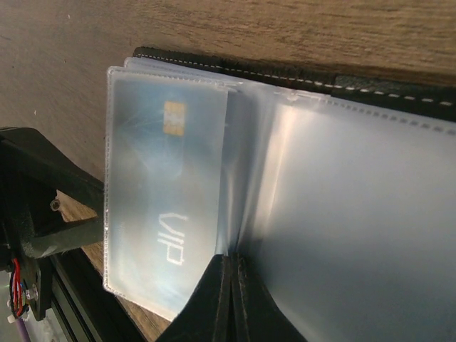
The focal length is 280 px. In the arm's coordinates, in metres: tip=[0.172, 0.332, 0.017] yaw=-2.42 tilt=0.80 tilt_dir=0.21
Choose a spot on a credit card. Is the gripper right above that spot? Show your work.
Credit card: pixel (164, 192)
Going straight down, the gripper lands at: (235, 269)
Gap right in the image ≈ -0.022 m
Gap up in the image ≈ 0.027 m
Image right, in the arm's axes = (cos(yaw), sin(yaw)) = (cos(-2.42), sin(-2.42)) = (-0.751, -0.661)
Image up, in the arm's axes = (-sin(yaw), cos(yaw)) = (0.661, -0.751)
Move = gap right × image right + gap up × image up = -0.022 × (-0.751, -0.661) + 0.027 × (0.661, -0.751) = (0.034, -0.006) m
Goal = tip + move = (0.172, 0.332) + (0.034, -0.006) = (0.206, 0.326) m
Length of the move = √(0.034² + (-0.006)²) = 0.035 m
Lined up (within 0.02 m)? 0.035 ≥ 0.02, so no
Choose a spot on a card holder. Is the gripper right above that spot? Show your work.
Card holder: pixel (342, 214)
Going straight down, the gripper lands at: (235, 269)
Gap right in the image ≈ 0.036 m
Gap up in the image ≈ 0.026 m
Image right, in the arm's axes = (cos(yaw), sin(yaw)) = (cos(-2.42), sin(-2.42)) = (-0.751, -0.661)
Image up, in the arm's axes = (-sin(yaw), cos(yaw)) = (0.661, -0.751)
Move = gap right × image right + gap up × image up = 0.036 × (-0.751, -0.661) + 0.026 × (0.661, -0.751) = (-0.010, -0.043) m
Goal = tip + move = (0.172, 0.332) + (-0.010, -0.043) = (0.162, 0.289) m
Length of the move = √((-0.010)² + (-0.043)²) = 0.044 m
Lined up (within 0.02 m)? 0.044 ≥ 0.02, so no
